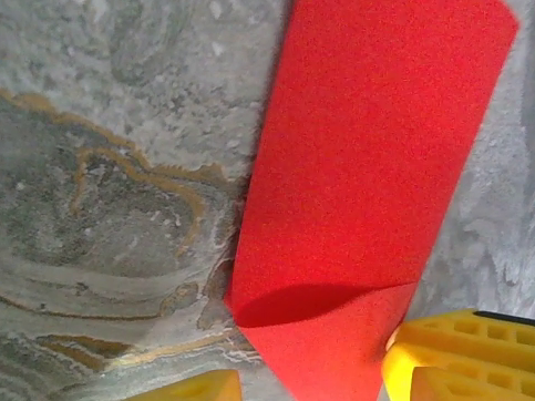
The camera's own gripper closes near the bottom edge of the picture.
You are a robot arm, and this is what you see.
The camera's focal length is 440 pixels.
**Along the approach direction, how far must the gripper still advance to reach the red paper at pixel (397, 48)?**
0.057 m.

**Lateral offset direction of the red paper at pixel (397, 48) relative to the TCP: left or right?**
Right.

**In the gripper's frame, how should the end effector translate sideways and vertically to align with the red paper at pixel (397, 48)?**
Right by 0.019 m, then up by 0.065 m.

